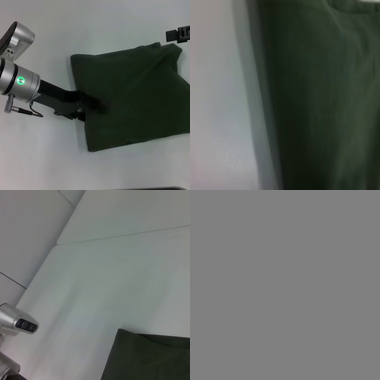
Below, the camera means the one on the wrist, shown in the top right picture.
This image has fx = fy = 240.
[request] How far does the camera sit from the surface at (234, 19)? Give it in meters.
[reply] 0.141
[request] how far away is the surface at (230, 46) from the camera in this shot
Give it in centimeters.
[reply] 13.9
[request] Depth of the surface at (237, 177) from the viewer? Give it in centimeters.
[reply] 14.3
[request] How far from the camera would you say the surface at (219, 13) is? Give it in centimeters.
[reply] 13.2
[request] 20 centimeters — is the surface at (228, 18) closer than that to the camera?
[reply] yes
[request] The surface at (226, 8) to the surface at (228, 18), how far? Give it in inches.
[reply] 0.2
